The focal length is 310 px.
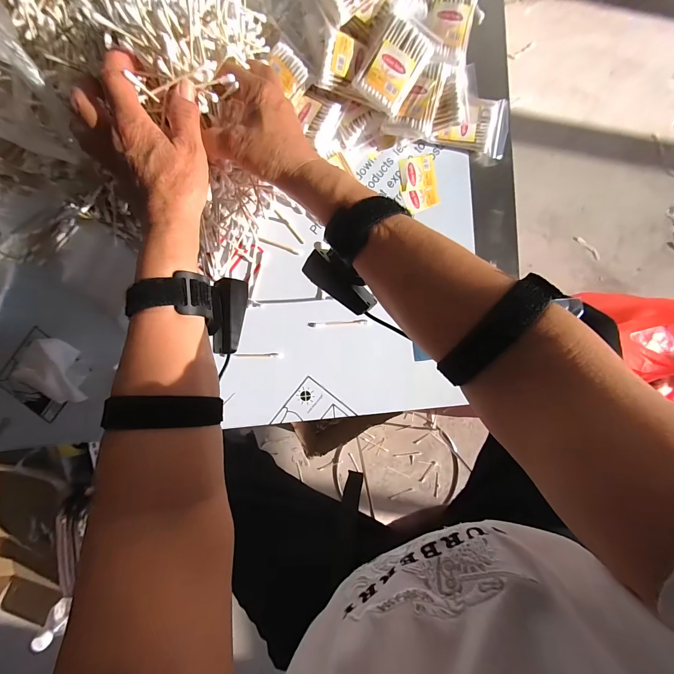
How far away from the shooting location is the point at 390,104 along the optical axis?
34.0cm

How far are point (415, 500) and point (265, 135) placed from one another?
936 mm

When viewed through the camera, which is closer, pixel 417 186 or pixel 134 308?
pixel 134 308

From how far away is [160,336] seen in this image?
0.717ft

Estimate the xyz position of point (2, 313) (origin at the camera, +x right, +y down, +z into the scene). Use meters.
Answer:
(-0.422, -0.030, 0.391)

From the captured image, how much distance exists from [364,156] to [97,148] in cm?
27.8

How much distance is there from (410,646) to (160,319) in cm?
24.7

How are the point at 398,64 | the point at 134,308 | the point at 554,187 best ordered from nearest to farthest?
the point at 134,308, the point at 398,64, the point at 554,187

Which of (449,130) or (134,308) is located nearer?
(134,308)

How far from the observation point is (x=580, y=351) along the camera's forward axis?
0.510 feet

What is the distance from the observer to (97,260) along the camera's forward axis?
1.272 ft

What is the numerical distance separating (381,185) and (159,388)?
1.122 feet

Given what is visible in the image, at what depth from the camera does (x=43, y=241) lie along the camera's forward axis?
38.8 centimetres

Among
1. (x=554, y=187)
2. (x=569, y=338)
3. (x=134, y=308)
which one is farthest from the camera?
(x=554, y=187)

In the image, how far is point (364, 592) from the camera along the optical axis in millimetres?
204

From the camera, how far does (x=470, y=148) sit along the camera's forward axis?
381mm

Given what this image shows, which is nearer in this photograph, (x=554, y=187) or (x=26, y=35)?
(x=26, y=35)

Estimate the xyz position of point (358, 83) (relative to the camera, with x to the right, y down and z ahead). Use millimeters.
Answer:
(23, -273, 333)

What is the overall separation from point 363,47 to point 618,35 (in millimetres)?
964

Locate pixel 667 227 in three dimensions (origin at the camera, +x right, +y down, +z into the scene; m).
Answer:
(0.906, -0.301, 0.848)

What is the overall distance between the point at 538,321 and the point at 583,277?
3.111ft

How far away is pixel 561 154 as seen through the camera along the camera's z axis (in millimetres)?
806

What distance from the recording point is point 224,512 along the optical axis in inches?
8.60
